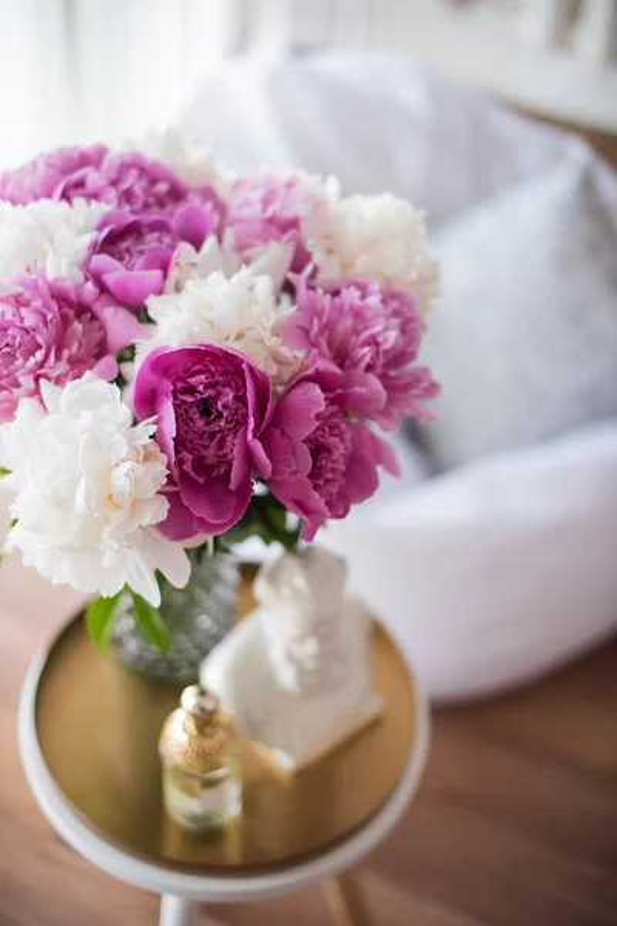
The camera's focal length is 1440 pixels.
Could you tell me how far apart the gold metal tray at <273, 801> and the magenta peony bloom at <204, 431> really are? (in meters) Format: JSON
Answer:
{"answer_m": 0.430}
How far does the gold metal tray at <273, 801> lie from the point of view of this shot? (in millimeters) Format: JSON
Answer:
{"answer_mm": 1257}
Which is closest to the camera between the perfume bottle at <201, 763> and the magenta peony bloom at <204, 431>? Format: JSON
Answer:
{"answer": "magenta peony bloom"}
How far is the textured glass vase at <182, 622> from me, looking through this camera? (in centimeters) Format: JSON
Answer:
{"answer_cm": 128.8}
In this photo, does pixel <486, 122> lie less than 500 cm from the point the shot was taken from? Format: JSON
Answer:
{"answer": true}
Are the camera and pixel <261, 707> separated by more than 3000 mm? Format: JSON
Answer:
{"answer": false}
